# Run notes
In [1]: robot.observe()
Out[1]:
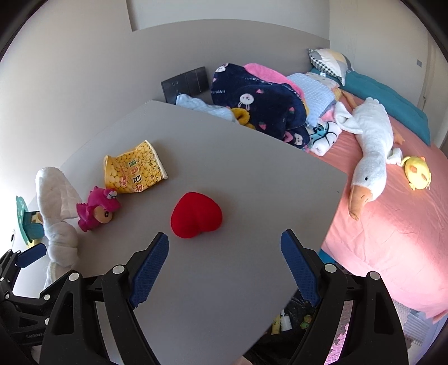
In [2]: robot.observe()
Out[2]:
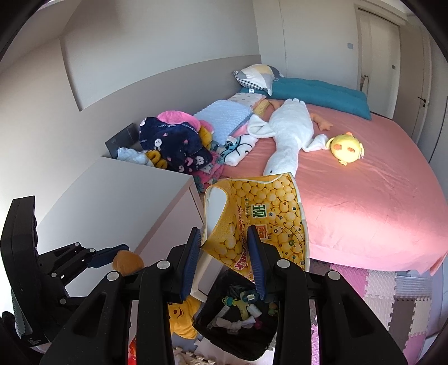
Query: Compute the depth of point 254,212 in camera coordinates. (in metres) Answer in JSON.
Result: {"value_m": 0.129}
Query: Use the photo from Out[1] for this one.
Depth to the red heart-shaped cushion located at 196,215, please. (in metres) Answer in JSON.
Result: {"value_m": 0.150}
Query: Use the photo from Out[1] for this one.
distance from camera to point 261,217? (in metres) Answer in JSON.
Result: {"value_m": 0.166}
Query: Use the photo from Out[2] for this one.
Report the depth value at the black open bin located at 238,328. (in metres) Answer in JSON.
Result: {"value_m": 0.632}
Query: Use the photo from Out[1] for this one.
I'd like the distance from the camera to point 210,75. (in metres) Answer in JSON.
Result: {"value_m": 0.507}
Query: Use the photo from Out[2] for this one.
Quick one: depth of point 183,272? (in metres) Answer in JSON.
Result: {"value_m": 0.075}
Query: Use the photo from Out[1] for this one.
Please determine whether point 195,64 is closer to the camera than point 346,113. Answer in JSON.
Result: {"value": true}
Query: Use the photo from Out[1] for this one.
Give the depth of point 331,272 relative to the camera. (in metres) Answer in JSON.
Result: {"value_m": 0.066}
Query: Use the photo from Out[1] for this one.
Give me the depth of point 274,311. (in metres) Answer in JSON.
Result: {"value_m": 0.111}
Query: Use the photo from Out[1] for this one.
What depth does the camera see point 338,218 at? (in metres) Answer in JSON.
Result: {"value_m": 0.548}
